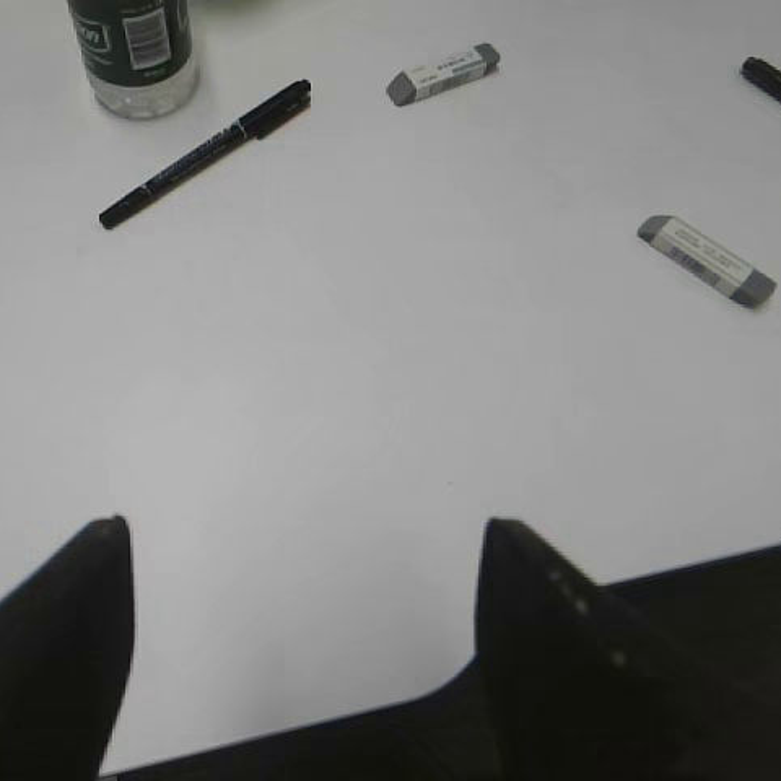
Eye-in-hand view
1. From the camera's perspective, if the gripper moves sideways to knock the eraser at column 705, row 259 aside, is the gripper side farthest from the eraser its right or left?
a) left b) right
a)
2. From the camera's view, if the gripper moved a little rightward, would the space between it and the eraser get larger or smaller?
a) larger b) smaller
b)
